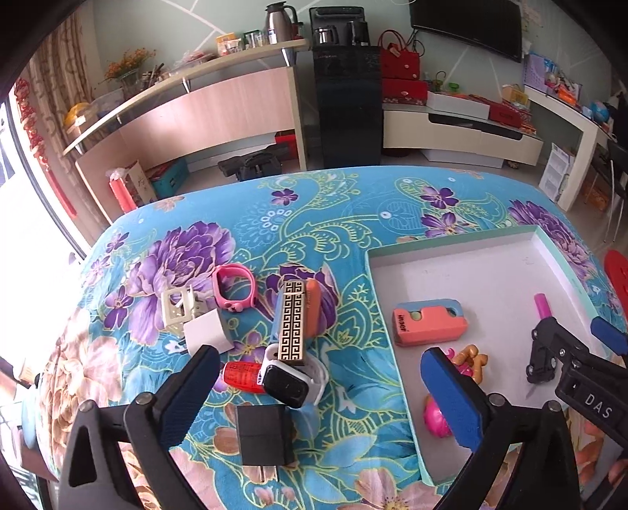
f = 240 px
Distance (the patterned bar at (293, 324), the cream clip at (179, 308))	14 cm
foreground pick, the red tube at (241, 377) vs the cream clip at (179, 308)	the red tube
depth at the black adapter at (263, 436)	15 cm
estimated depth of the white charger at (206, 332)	21 cm
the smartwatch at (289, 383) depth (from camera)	16 cm
